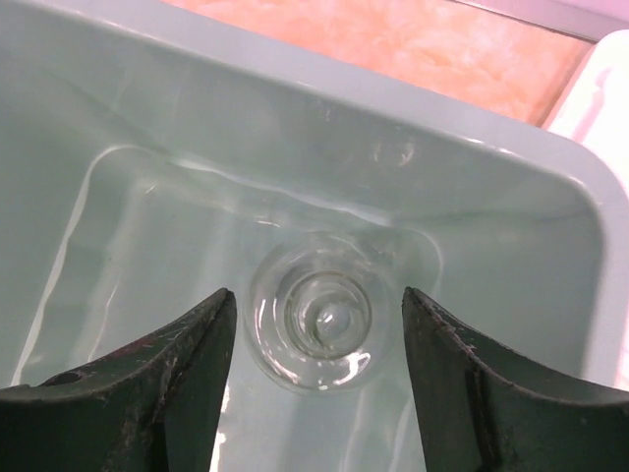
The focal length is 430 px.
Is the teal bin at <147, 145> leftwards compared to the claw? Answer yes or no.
yes
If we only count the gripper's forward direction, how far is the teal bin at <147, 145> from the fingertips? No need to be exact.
around 7 cm
